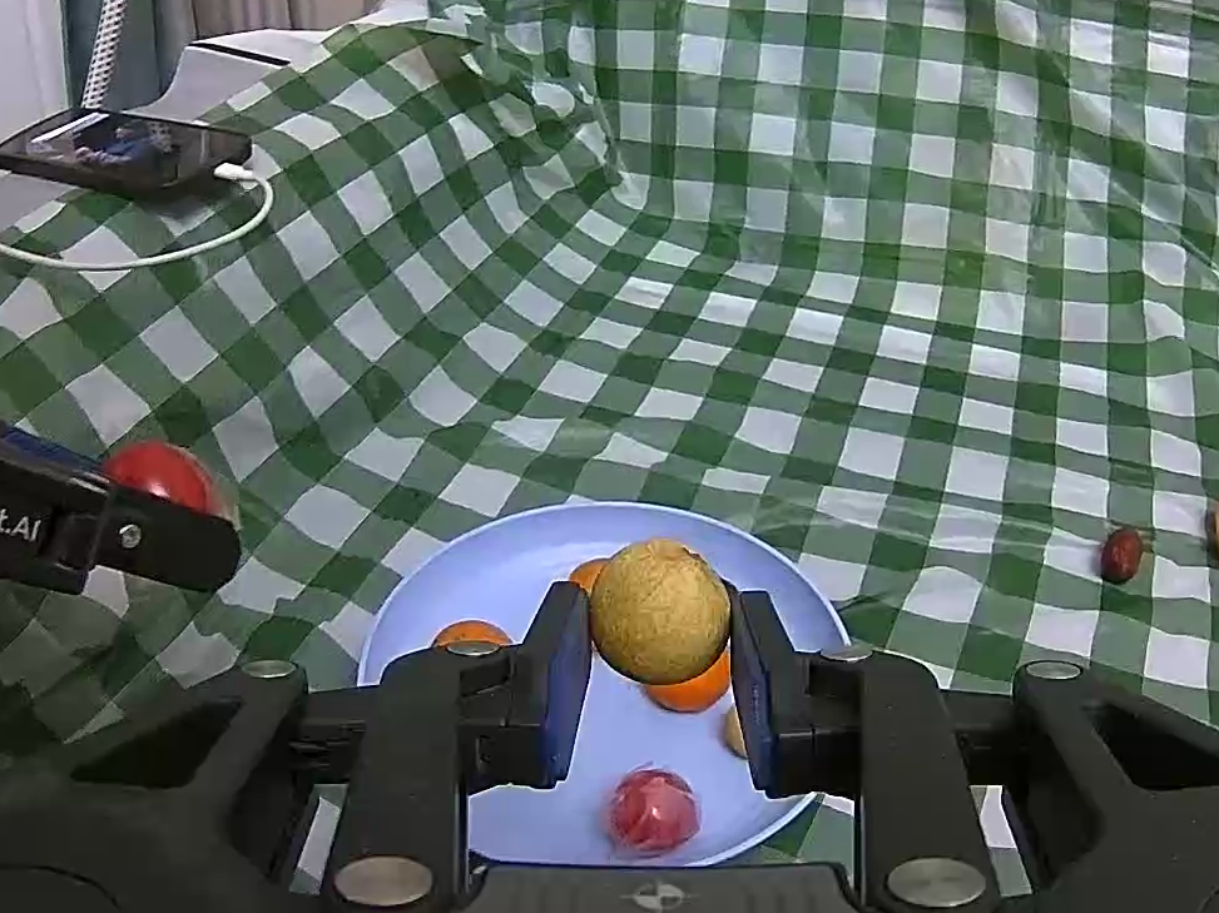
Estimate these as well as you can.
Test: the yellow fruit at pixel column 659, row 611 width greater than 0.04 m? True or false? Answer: false
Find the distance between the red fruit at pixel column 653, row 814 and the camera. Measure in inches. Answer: around 11.9 in
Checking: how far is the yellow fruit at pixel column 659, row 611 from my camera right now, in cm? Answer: around 12.9 cm
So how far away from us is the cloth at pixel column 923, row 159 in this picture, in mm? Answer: around 668 mm
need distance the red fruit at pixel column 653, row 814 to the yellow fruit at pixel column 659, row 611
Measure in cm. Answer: around 20.9 cm
